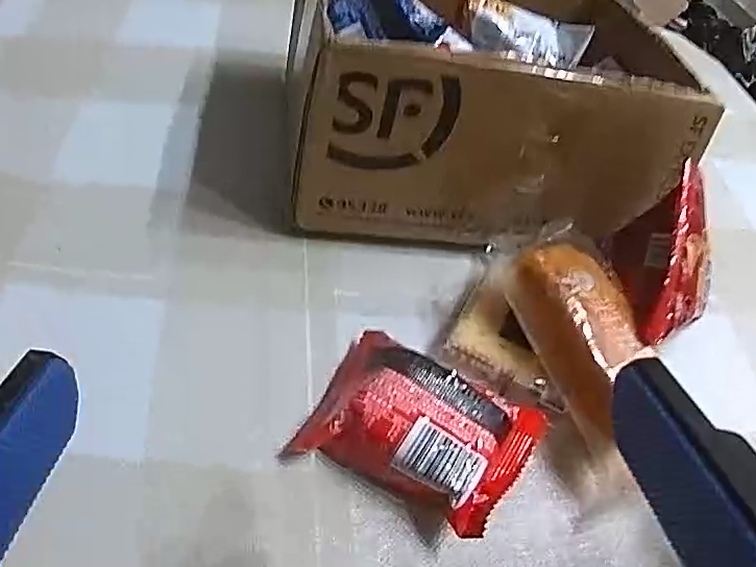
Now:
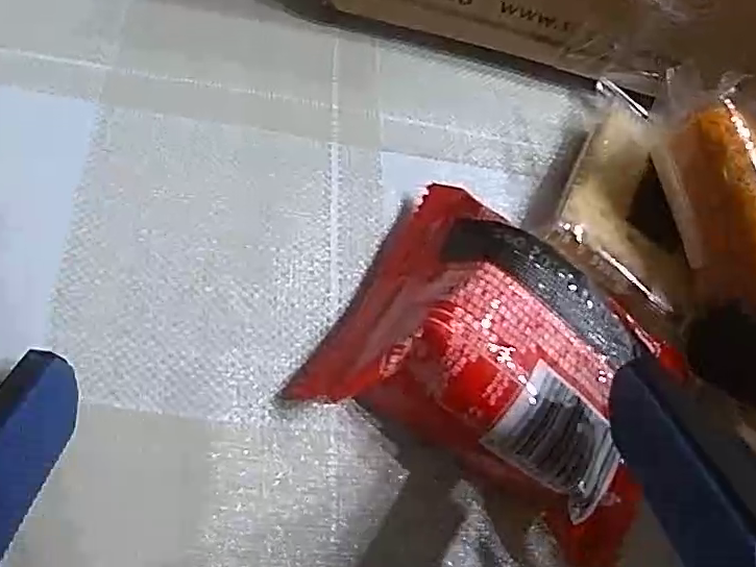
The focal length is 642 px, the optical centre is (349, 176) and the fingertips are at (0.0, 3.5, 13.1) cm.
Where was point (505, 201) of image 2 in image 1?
[416, 334]
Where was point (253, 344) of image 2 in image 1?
[265, 428]
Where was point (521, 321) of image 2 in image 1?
[407, 397]
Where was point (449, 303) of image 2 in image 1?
[364, 390]
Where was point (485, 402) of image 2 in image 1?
[387, 440]
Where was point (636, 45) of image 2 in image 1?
[509, 216]
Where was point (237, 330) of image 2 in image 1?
[255, 421]
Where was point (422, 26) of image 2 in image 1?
[360, 231]
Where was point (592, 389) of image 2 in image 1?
[457, 432]
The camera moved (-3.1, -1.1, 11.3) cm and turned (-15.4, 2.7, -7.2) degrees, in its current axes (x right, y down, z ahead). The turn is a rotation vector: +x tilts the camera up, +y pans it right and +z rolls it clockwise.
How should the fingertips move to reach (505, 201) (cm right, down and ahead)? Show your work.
Same point in image 1: (416, 334)
Lens distortion: small
Without the rotation = (416, 334) rotated by (15.4, -2.7, 7.2) degrees = (375, 164)
Shift in x = 375 - 505 = -130 px
Pixels from centre = 375 - 349 = 26 px
Depth = (focal length * move right - pixels from centre * move ahead) / shift = (642 * (-3.1) - 26 * 11.3) / (-130) = (-1990.2 - 293.8) / (-130) = -2284 / (-130) = 17.6 cm
Right of the camera = (x - centre x) * depth / focal length = (505 - 349) * 17.6 / 642 = 4.3 cm
Down from the camera = (y - centre y) * depth / focal length = (201 - 176) * 17.6 / 642 = 0.7 cm
From the fingertips = (right, down, depth) - fingertips = (4.3, 0.7, 17.6) - (0.0, 3.5, 13.1) = (4.3, -2.8, 4.5) cm
Would closing now pinch that exact spot? no
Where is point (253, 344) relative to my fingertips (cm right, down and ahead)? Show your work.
Same point in image 1: (265, 428)
Lens distortion: too large to triangulate
Estimated depth ~ 14.0 cm
Right of the camera = (x - centre x) * depth / focal length = (253 - 349) * 14.0 / 642 = -2.1 cm
Down from the camera = (y - centre y) * depth / focal length = (344 - 176) * 14.0 / 642 = 3.7 cm
From the fingertips = (right, down, depth) - fingertips = (-2.1, 3.7, 14.0) - (0.0, 3.5, 13.1) = (-2.1, 0.2, 0.9) cm
Would closing now pinch that exact spot? maybe
